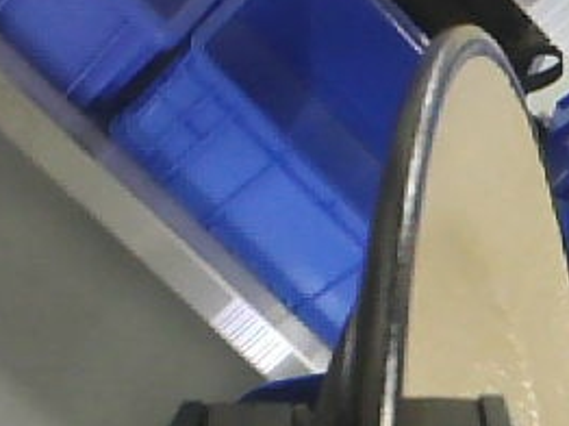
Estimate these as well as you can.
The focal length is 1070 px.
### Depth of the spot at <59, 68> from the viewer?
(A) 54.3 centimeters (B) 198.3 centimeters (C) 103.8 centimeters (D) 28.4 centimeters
(C) 103.8 centimeters

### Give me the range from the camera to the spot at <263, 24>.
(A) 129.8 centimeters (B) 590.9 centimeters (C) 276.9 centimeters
(A) 129.8 centimeters

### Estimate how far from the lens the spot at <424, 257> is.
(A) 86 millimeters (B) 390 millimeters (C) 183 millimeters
(C) 183 millimeters

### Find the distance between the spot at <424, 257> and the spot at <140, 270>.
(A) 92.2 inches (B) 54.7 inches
(B) 54.7 inches

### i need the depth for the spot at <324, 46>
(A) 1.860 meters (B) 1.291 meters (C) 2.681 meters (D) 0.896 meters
(B) 1.291 meters

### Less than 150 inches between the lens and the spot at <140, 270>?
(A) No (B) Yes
(B) Yes

